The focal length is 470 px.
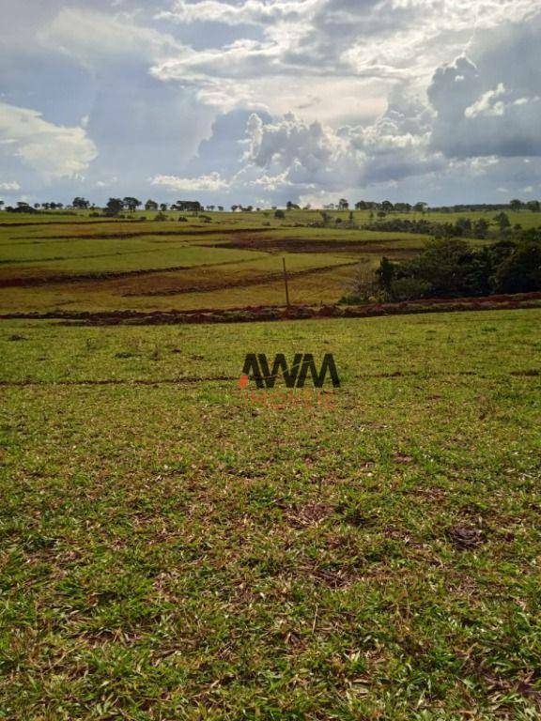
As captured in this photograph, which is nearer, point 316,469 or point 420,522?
point 420,522

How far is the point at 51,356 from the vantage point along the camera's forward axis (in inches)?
866

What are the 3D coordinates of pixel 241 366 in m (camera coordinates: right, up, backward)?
(-1.21, -0.26, -19.80)

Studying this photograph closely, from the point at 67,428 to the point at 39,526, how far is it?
499 cm

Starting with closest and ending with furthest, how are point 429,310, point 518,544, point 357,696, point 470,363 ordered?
1. point 357,696
2. point 518,544
3. point 470,363
4. point 429,310

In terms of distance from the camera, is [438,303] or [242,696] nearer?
[242,696]

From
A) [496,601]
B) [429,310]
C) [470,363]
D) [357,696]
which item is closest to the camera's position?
[357,696]

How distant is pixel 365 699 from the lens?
15.5 ft

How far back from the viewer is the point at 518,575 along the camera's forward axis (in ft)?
21.0

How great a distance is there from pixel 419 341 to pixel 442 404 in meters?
10.7

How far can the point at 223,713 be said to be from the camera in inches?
182

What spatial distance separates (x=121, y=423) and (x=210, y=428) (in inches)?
99.9

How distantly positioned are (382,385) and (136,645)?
40.2 feet

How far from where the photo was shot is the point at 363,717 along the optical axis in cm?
454

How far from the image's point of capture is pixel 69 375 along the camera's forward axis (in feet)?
60.5

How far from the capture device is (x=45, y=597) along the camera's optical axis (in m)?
6.23

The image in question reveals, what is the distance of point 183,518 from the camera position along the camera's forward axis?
26.1ft

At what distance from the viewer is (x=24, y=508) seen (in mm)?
8430

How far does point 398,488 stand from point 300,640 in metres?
3.95

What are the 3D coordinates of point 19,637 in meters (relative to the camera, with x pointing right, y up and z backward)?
(-2.96, -3.27, -5.53)

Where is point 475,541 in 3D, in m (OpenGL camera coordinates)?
(3.16, -2.79, -7.23)

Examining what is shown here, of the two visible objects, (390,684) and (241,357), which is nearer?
(390,684)

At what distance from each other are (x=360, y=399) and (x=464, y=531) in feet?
24.1
